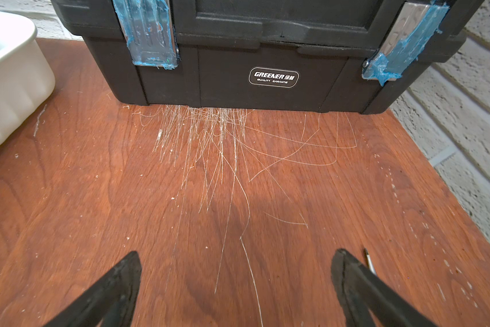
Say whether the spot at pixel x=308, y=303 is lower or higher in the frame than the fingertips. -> lower
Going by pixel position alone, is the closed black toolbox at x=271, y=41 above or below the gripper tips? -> above
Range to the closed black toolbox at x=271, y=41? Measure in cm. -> 18.3 cm
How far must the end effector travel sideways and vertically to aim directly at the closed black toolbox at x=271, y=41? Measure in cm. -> 2.9 cm right and 9.3 cm up
